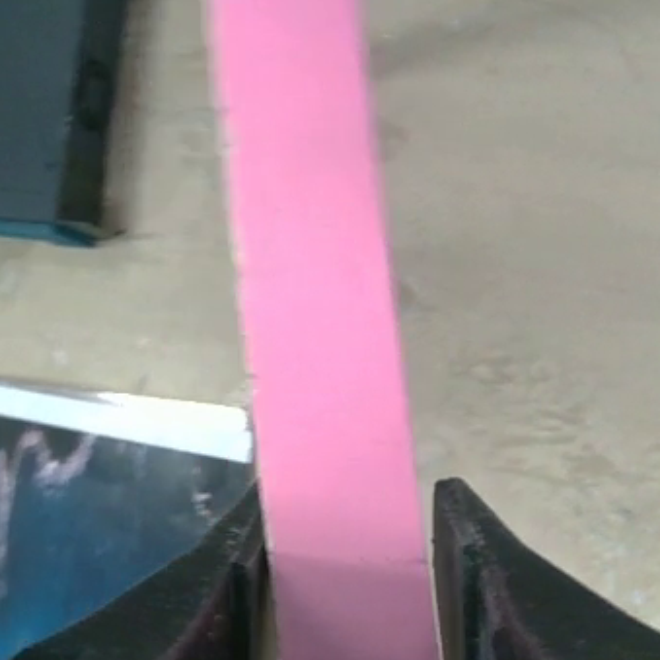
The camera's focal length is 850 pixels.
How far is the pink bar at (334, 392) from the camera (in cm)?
11.3
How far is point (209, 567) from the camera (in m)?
0.100
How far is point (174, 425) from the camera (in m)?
0.460
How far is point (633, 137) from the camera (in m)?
0.412
